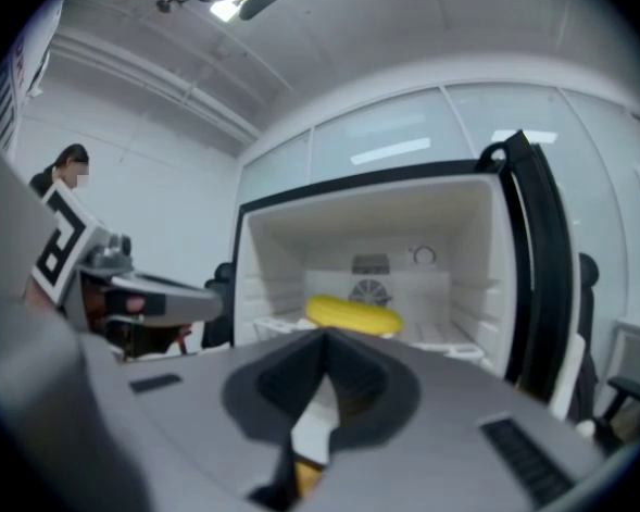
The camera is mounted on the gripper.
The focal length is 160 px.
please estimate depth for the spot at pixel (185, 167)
1.43 meters
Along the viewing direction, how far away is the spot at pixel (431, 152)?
0.70 meters
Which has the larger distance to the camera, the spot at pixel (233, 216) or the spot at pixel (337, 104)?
the spot at pixel (233, 216)
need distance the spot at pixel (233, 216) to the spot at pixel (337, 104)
1.71 meters
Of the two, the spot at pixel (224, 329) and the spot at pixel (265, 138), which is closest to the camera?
the spot at pixel (224, 329)
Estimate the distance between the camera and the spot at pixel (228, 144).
1.85 meters
